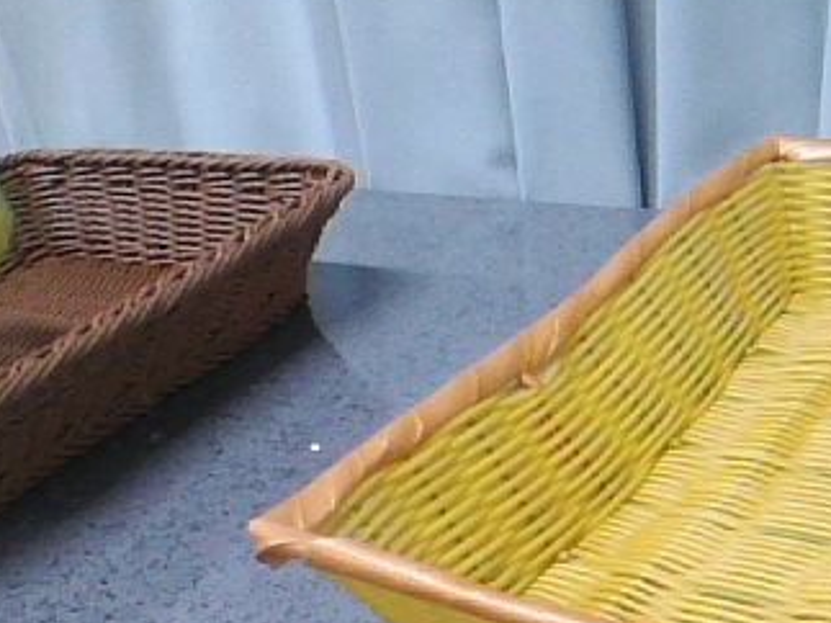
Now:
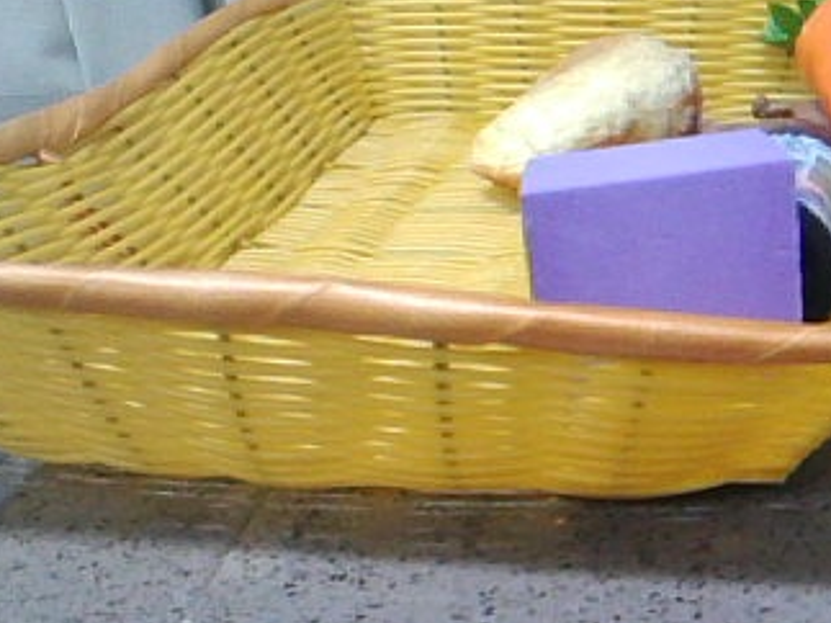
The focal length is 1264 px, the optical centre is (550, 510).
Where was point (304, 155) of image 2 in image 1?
[730, 342]
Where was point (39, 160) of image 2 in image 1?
[522, 384]
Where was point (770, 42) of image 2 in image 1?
out of view
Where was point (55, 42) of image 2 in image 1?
[499, 153]
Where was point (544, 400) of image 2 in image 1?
out of view
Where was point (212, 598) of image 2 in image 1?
out of view
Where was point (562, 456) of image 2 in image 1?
out of view
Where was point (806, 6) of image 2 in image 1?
out of view
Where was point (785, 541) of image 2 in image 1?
out of view
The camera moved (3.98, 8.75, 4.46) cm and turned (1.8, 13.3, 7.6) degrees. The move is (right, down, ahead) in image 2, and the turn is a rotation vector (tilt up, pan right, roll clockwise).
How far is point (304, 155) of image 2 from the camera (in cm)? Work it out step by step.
In image 1: (730, 342)
Lens distortion: small
Without the rotation = (730, 342) rotated by (-1.8, -13.3, -7.6) degrees = (415, 380)
Shift in y = 380 - 155 = 225 px
Pixels from centre = 380 - 510 = -130 px
Depth = (focal length * move down - pixels from centre * move ahead) / shift = (1264 * 8.75 - (-130) * 4.46) / 225 = (11060 - (-579.8)) / 225 = 11639.8 / 225 = 51.7 cm
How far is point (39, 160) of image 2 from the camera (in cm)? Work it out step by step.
In image 1: (522, 384)
Lens distortion: small
Without the rotation = (522, 384) rotated by (-1.8, -13.3, -7.6) degrees = (208, 445)
Shift in y = 445 - 160 = 285 px
Pixels from centre = 445 - 510 = -65 px
Depth = (focal length * move down - pixels from centre * move ahead) / shift = (1264 * 8.75 - (-65) * 4.46) / 285 = (11060 - (-289.9)) / 285 = 11349.9 / 285 = 39.8 cm
